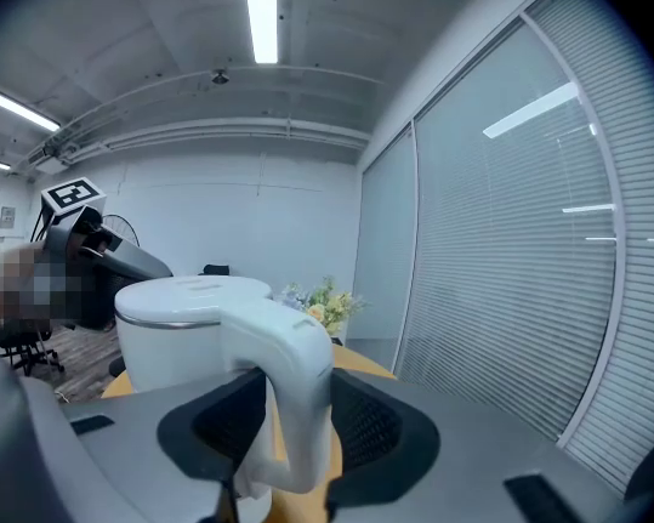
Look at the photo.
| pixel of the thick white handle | (x=288, y=367) |
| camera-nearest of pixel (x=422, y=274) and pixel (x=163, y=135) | pixel (x=422, y=274) |
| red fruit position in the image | no red fruit in view |
